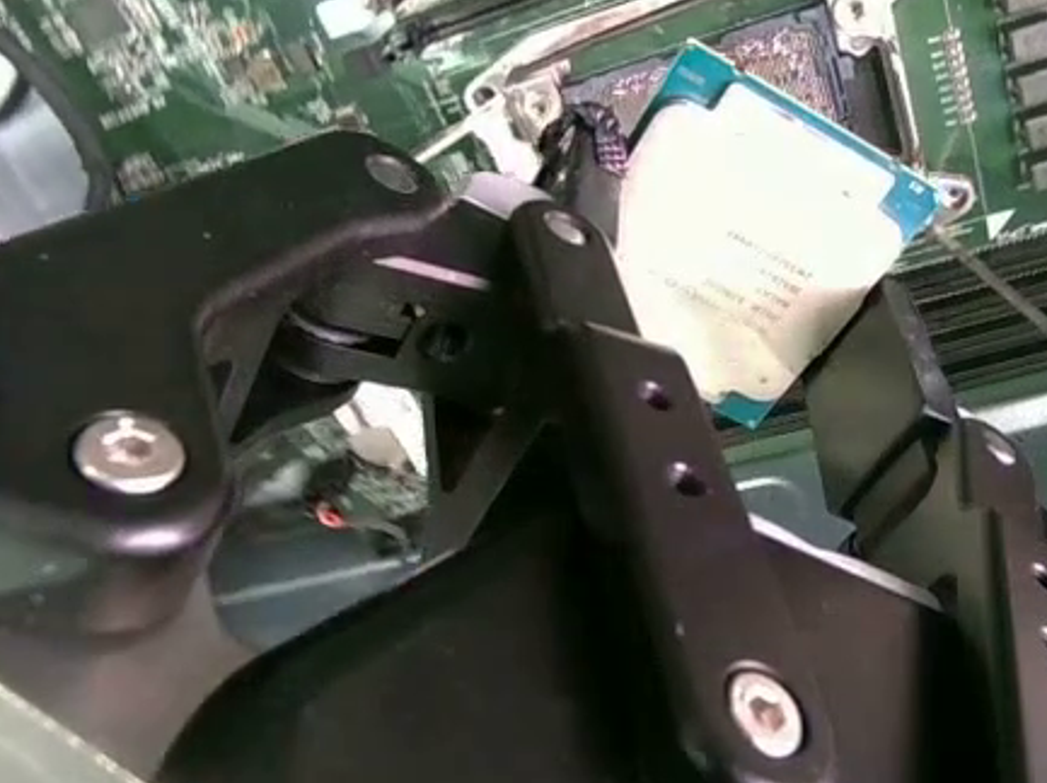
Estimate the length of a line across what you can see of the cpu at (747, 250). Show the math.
Actual size ~ 4.3 cm
Edge pixels: (622, 177), (854, 313)
Size in pixels = sqrt((854 - 622)**2 + (313 - 177)**2) = 269 px
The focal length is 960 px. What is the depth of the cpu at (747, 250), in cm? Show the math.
Depth = focal length * actual size / size in pixels = 960 * 4.3 / 269 = 15.3 cm
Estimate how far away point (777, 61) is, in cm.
20.5
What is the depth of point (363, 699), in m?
0.060
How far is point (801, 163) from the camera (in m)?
0.143
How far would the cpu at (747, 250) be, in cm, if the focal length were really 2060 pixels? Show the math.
Depth = focal length * actual size / size in pixels = 2060 * 4.3 / 269 = 32.9 cm
